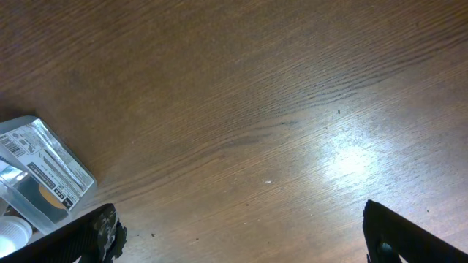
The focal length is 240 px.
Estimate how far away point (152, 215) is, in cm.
32.0
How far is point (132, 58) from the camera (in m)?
0.248
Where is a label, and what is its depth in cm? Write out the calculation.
Pixel: (28, 142)
Opposite edges: (17, 128), (83, 194)
Size in pixels = sqrt((83 - 17)^2 + (194 - 128)^2) = 93 px
Real size ≈ 9.0 cm
Depth = focal length * real size / size in pixels = 240 * 9.0 / 93 = 23.2 cm
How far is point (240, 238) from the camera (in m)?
0.343
